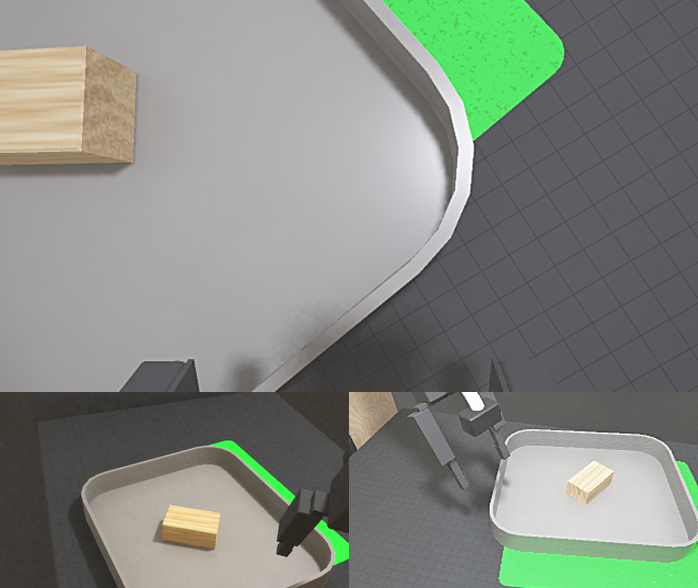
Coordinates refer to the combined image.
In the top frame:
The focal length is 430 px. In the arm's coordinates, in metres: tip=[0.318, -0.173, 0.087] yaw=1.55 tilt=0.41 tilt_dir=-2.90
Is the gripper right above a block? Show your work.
Block: pixel (34, 108)
Going straight down, the gripper lands at: (386, 308)
Gap right in the picture ≈ -0.139 m
Gap up in the picture ≈ 0.084 m
Picture right, in the arm's axes = (cos(yaw), sin(yaw)) = (cos(1.55), sin(1.55)) = (0.021, 1.000)
Picture up, in the arm's axes = (-sin(yaw), cos(yaw)) = (-1.000, 0.021)
Move = gap right * picture right + gap up * picture up = -0.139 * (0.021, 1.000) + 0.084 * (-1.000, 0.021) = (-0.087, -0.137) m
Goal = tip + move = (0.318, -0.173) + (-0.087, -0.137) = (0.231, -0.310) m
Length of the move = sqrt((-0.087)^2 + (-0.137)^2) = 0.162 m
Lined up (within 0.02 m)? 0.162 >= 0.02, so no
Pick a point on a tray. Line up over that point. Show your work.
Tray: pixel (214, 193)
Going straight down, the gripper lands at: (386, 308)
Gap right in the picture ≈ -0.078 m
Gap up in the picture ≈ 0.051 m
Picture right, in the arm's axes = (cos(yaw), sin(yaw)) = (cos(1.55), sin(1.55)) = (0.021, 1.000)
Picture up, in the arm's axes = (-sin(yaw), cos(yaw)) = (-1.000, 0.021)
Move = gap right * picture right + gap up * picture up = -0.078 * (0.021, 1.000) + 0.051 * (-1.000, 0.021) = (-0.053, -0.077) m
Goal = tip + move = (0.318, -0.173) + (-0.053, -0.077) = (0.265, -0.250) m
Length of the move = sqrt((-0.053)^2 + (-0.077)^2) = 0.093 m
Lined up before the move (within 0.02 m)? 0.093 >= 0.02, so no
